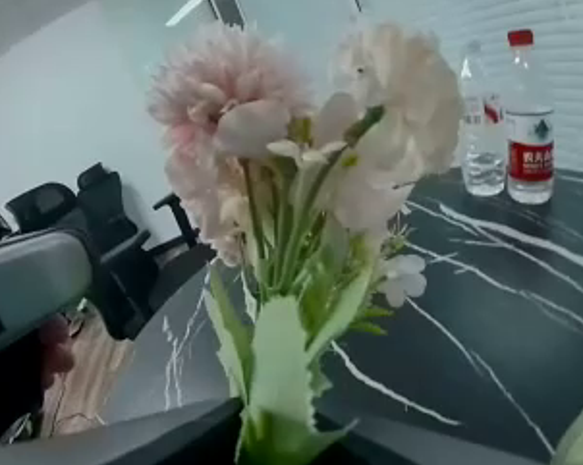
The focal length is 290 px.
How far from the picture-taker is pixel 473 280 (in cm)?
28.3

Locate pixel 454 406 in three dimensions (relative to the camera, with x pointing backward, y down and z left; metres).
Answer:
(-0.180, 0.124, -0.123)

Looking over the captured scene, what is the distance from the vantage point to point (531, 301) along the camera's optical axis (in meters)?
0.231

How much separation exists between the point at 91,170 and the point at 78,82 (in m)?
0.844

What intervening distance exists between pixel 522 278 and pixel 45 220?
4.656 ft

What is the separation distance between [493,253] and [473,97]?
0.718ft

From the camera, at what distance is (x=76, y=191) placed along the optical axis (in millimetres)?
2398

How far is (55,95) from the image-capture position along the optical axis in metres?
2.087

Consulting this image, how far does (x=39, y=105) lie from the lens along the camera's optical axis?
206.4cm

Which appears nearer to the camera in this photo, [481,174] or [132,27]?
[481,174]

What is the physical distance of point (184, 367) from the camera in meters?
0.292

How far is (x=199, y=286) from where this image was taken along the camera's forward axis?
45.2 centimetres

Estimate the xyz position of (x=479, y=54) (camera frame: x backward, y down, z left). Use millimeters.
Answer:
(-347, -251, -266)

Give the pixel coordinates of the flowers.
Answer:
(296, 151)

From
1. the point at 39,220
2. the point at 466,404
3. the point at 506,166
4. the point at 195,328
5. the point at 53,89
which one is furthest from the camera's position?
the point at 53,89

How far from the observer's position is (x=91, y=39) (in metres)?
2.046

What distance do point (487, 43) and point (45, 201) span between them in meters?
1.522

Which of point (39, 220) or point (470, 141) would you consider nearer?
point (470, 141)
